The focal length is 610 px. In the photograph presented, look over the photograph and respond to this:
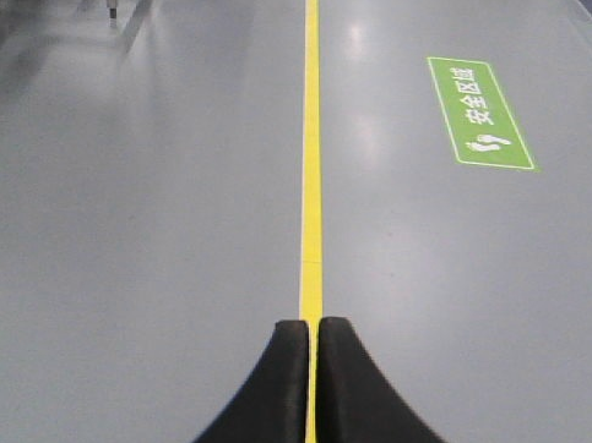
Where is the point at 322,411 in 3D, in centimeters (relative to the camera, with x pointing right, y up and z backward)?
(0.5, -3.2, -10.2)

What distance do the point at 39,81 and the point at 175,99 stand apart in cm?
45.7

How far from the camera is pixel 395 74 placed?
2.39 metres

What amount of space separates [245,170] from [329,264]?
17.25 inches

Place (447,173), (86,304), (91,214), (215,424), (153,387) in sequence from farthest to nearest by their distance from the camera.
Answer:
(447,173)
(91,214)
(86,304)
(153,387)
(215,424)

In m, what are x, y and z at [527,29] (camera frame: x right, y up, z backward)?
(1.112, 0.923, -2.879)

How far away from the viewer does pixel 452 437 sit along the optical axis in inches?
48.58

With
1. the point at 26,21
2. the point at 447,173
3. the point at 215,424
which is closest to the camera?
the point at 215,424

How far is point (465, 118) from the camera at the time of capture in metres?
2.19

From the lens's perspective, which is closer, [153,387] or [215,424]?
[215,424]

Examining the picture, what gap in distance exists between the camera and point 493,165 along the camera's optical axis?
1.99 metres

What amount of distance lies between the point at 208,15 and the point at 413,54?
890 mm

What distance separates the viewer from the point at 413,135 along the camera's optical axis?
206.9 cm

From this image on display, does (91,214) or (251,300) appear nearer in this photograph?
(251,300)

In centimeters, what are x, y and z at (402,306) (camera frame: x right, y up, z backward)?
(26.2, -21.0, -148.1)

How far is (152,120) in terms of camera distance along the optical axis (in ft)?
6.45

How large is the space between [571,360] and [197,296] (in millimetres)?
891

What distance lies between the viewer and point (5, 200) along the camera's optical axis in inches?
63.77

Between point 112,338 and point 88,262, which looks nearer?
point 112,338

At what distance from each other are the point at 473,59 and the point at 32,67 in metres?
1.74

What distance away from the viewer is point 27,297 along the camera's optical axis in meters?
1.39

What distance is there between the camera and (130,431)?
3.862 ft

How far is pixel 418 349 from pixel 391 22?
1828 millimetres
